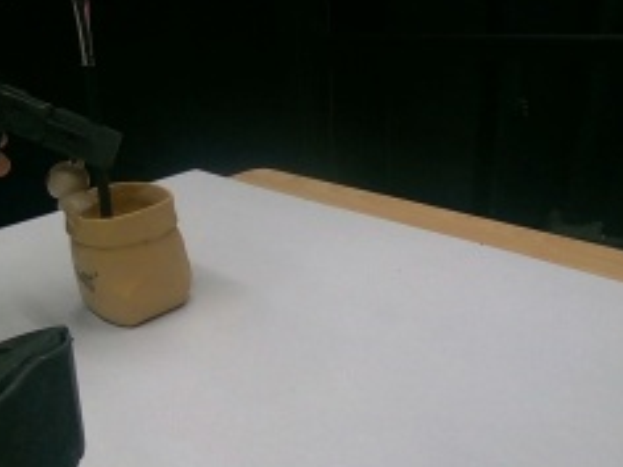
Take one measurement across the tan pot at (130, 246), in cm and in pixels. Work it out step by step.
True size ≈ 7.1 cm
Opposite edges: (74, 267), (181, 240)
Size in pixels = √((181 - 74)² + (267 - 240)²) = 110 px
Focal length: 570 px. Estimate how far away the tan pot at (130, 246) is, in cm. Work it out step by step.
Depth = focal length × true size / size in pixels = 570 × 7.1 / 110 = 36.8 cm
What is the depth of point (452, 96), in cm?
149.1
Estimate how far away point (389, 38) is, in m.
1.347
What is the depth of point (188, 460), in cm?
26.8
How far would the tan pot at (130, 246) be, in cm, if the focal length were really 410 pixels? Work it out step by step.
Depth = focal length × true size / size in pixels = 410 × 7.1 / 110 = 26.5 cm
